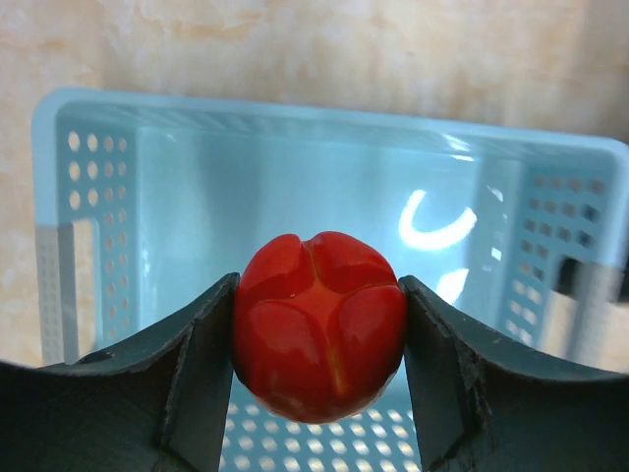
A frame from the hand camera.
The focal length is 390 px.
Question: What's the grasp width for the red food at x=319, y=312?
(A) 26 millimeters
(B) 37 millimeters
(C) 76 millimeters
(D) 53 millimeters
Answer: D

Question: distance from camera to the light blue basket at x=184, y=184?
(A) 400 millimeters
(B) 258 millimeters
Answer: B

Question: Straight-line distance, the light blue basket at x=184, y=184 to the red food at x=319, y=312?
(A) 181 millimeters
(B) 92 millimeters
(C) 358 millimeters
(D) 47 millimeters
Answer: A

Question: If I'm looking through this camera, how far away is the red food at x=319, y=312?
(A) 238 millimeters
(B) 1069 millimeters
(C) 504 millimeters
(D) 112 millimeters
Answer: D

